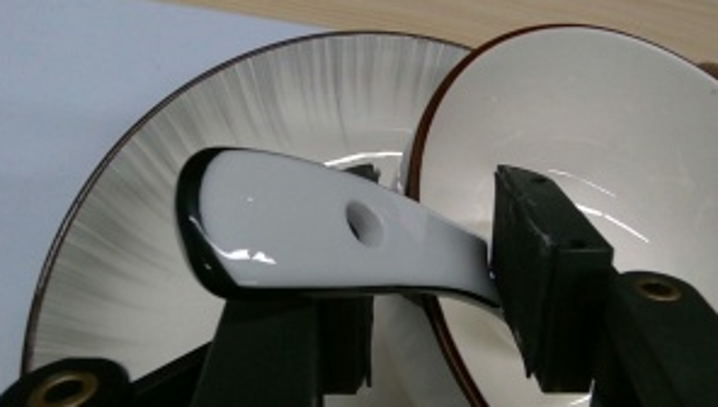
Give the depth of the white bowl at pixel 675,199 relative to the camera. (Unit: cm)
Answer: about 14.0 cm
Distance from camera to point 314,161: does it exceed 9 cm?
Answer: yes
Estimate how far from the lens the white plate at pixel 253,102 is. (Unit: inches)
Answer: about 6.1 in
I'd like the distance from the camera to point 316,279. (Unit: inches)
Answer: about 2.8 in
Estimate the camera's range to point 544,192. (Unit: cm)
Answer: about 8.7 cm
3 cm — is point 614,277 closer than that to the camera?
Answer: no
